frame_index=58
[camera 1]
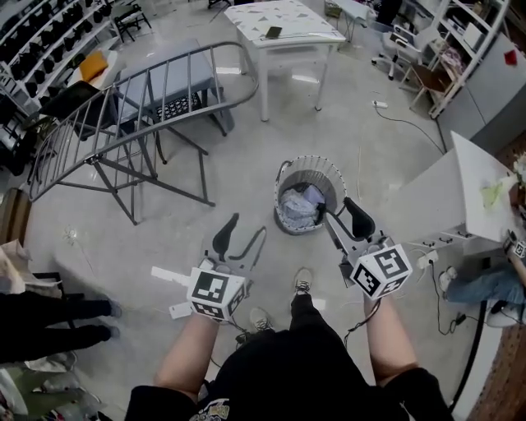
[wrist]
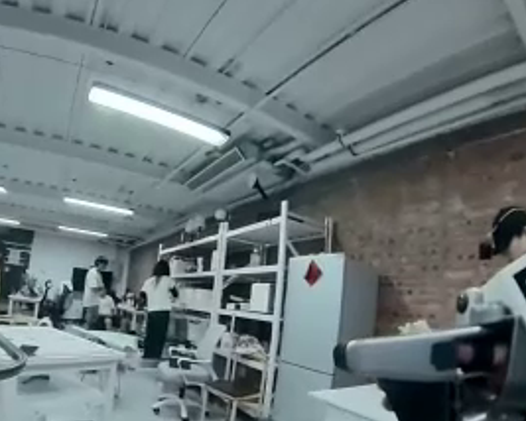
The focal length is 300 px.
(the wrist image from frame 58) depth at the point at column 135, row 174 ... 3.87 m
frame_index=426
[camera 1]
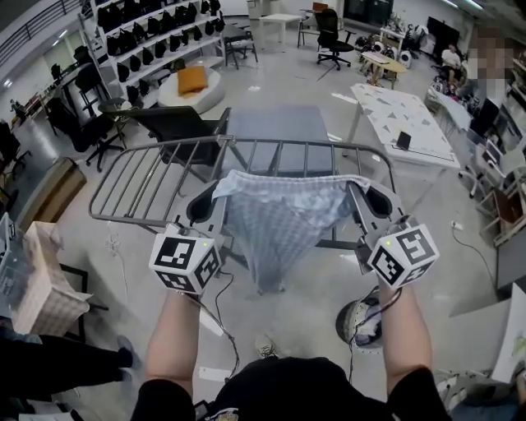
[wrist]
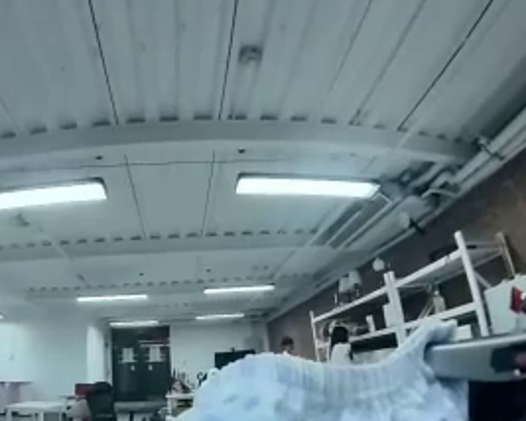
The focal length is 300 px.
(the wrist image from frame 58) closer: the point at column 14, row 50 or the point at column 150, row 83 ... The point at column 14, row 50
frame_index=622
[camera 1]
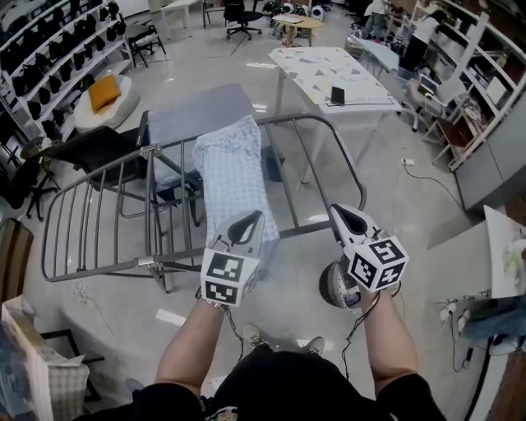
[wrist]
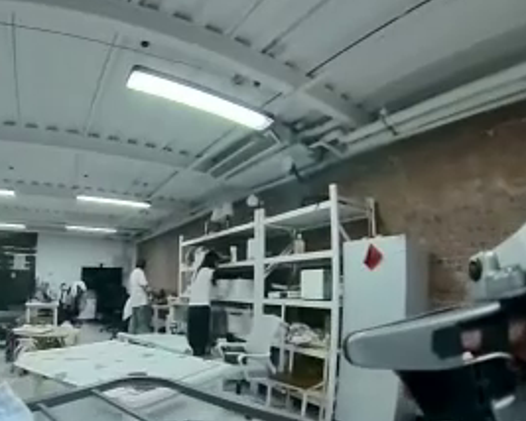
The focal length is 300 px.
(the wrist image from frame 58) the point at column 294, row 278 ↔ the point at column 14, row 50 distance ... 2.94 m
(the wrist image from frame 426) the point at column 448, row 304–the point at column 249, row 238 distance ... 2.49 m
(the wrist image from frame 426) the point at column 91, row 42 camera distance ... 1.43 m
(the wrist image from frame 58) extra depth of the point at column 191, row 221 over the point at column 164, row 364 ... 1.72 m
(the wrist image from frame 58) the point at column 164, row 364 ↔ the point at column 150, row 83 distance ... 2.61 m
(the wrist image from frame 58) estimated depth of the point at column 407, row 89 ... 2.53 m
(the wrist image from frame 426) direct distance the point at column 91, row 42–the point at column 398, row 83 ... 2.04 m
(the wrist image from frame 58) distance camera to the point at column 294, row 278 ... 2.41 m
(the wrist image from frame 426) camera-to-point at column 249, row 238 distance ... 3.99 m
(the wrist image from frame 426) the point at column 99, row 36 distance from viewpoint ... 1.42 m
